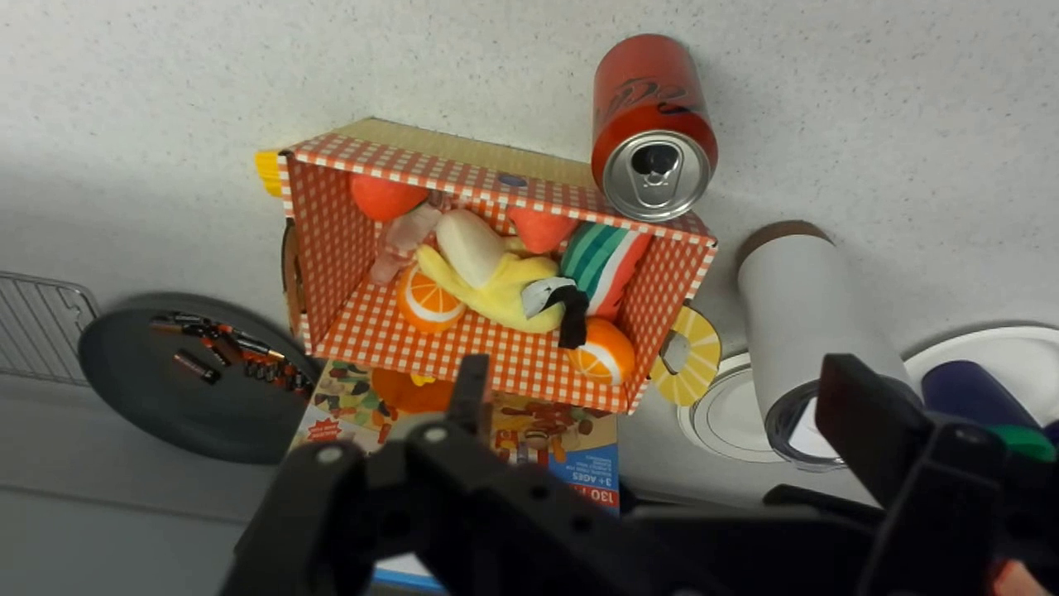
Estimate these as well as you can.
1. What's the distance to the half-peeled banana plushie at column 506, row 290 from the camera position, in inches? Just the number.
17.7
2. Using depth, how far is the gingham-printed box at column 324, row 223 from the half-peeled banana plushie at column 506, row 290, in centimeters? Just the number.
13.5
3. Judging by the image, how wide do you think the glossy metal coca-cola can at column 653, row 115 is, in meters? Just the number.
0.060
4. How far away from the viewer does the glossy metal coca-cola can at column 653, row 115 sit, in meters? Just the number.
0.289
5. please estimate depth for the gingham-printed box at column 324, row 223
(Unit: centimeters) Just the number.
41.1
